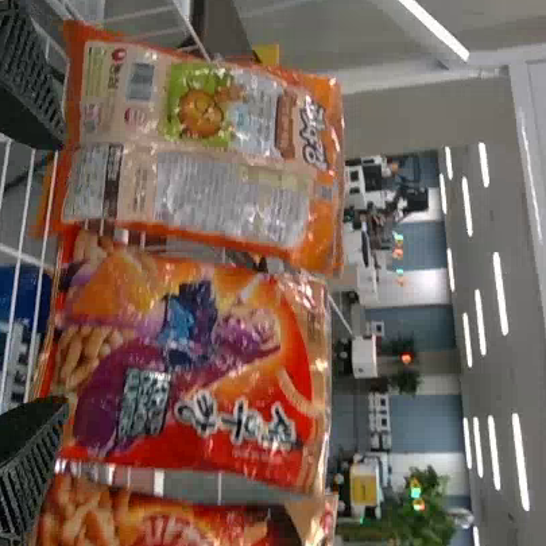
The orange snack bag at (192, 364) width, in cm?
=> About 19.9 centimetres.
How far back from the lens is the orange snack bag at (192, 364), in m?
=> About 0.361 metres.
